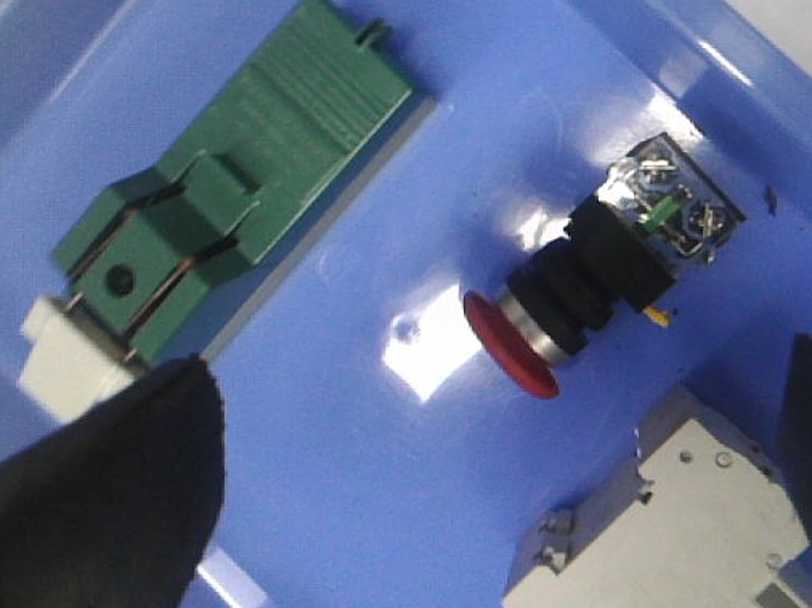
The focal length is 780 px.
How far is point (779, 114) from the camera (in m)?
0.21
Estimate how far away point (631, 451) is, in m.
0.24
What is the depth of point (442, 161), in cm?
24.6
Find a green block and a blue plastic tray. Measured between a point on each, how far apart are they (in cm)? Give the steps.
Green block: pixel (190, 223), depth ~ 22.0 cm
Blue plastic tray: pixel (393, 467), depth ~ 25.2 cm
Difference in the image plane ~ 9.4 cm
Depth difference = 25.2 - 22.0 = 3.2 cm
Total distance = sqrt(difference in the image plane**2 + depth difference**2) = sqrt(9.4**2 + 3.2**2) = 9.9 cm
